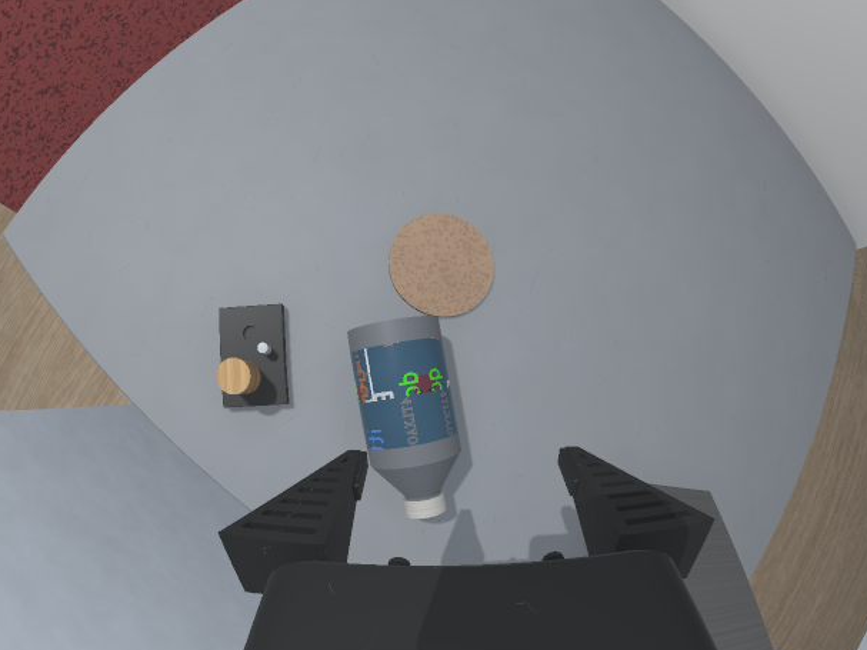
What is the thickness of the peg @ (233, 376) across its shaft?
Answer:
0.025 meters
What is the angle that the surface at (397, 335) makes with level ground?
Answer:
4°
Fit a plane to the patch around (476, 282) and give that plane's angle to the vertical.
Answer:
90°
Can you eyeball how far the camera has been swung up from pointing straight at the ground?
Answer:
14°
